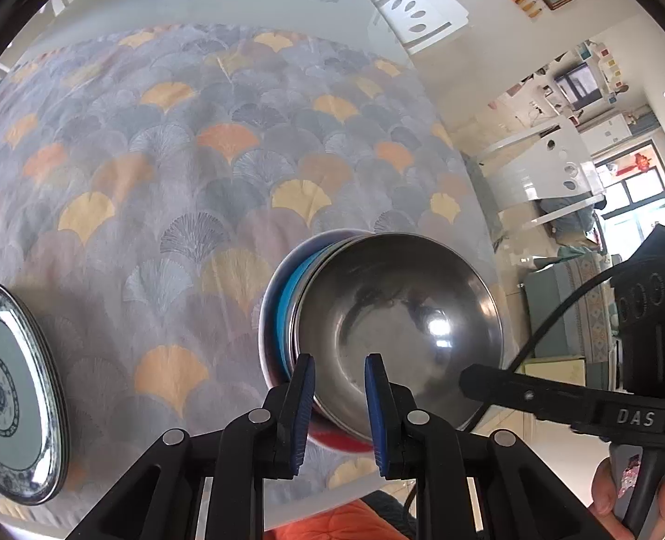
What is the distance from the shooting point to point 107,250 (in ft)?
0.553

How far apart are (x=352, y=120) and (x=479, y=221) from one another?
225 mm

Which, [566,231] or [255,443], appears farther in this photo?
[566,231]

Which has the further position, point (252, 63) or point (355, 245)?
point (252, 63)

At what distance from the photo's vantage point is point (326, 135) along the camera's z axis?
288mm

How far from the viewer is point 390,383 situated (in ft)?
0.305

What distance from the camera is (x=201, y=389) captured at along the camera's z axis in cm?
17.6

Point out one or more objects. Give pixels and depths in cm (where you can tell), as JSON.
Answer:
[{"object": "blue bowl", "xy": [283, 311], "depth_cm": 14.0}, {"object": "blue-and-white plate", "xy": [3, 388]}, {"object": "patterned tablecloth", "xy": [166, 164], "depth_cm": 20.4}, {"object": "steel bowl", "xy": [402, 323], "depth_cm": 15.9}]

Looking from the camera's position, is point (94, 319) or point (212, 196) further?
point (212, 196)

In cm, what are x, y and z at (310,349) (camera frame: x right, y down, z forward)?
(-1.1, 3.8, 13.4)

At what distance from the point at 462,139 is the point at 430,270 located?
2.487 metres

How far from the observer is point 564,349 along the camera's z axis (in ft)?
4.390

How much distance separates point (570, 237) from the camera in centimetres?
211.2

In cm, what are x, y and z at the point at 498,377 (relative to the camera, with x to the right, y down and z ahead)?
(8.3, 5.2, 11.7)

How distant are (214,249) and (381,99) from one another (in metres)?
0.315

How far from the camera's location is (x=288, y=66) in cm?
29.5

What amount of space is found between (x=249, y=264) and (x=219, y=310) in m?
0.044

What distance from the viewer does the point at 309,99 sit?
293 mm
